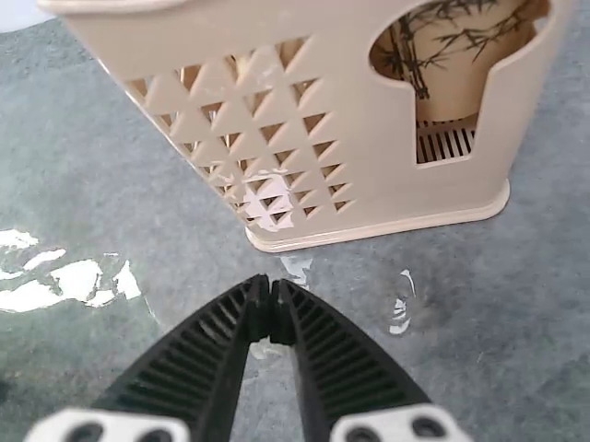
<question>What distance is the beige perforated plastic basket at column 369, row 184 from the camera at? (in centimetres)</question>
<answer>About 18.1 centimetres.</answer>
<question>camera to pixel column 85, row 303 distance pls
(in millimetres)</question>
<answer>I'd say 252 millimetres.</answer>
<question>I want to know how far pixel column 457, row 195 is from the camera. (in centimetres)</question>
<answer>Looks like 19.8 centimetres.</answer>
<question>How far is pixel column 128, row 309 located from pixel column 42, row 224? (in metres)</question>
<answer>approx 0.105 metres</answer>
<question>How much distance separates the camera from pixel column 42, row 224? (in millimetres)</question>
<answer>Approximately 291 millimetres.</answer>
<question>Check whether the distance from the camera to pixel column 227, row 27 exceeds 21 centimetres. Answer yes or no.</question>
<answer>No.</answer>
